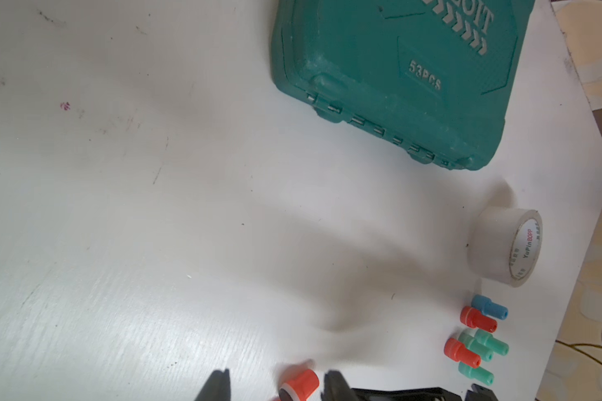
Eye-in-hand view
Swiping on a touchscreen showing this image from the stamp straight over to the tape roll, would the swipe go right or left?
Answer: Right.
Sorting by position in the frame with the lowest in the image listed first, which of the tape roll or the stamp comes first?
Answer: The stamp.
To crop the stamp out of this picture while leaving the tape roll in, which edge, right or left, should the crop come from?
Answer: Left.
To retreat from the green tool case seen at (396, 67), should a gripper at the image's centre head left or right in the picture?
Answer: Left.
